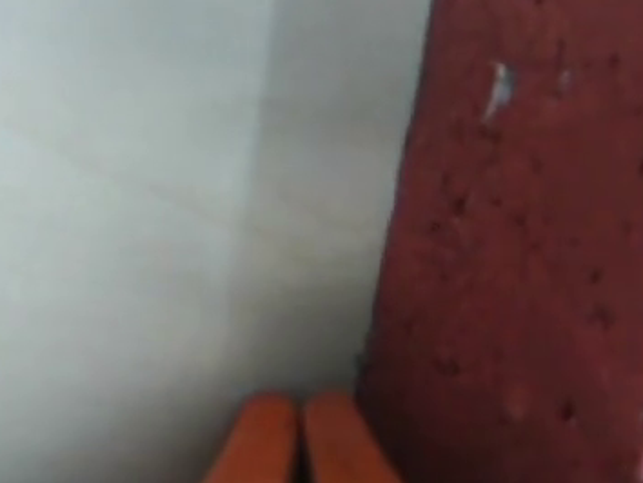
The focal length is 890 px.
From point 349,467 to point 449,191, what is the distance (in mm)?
38

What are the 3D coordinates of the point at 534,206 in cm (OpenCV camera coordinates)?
(2.3, -0.4, 9.9)

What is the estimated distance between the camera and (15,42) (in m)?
0.099

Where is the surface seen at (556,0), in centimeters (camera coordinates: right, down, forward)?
(2.5, -2.6, 9.8)

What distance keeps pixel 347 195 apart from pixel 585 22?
4.1 centimetres

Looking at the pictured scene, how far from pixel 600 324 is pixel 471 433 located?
2.4 cm

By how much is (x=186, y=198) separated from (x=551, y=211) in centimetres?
4.5

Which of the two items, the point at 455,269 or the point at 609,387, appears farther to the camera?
the point at 455,269

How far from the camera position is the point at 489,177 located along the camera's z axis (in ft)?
0.348

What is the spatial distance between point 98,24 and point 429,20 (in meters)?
0.044

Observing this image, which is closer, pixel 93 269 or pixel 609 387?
pixel 609 387

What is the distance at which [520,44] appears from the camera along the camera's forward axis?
0.102m

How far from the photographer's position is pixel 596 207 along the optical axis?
0.091 metres

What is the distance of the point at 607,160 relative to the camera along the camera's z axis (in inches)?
3.55

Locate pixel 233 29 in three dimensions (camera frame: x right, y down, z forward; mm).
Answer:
(-11, -26, 110)

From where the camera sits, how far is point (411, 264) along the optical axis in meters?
0.120

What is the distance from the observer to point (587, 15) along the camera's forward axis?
0.093 m

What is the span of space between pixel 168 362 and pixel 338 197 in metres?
0.032

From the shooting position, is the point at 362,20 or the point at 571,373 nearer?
the point at 571,373

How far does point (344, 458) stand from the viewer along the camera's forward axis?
3.81 inches

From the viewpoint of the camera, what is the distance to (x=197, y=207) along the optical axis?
11.4cm
